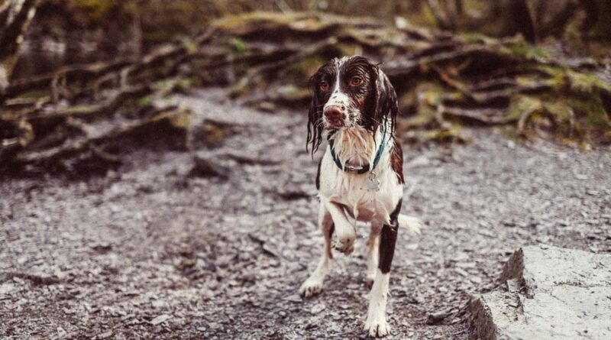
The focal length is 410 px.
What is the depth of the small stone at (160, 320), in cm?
352.9
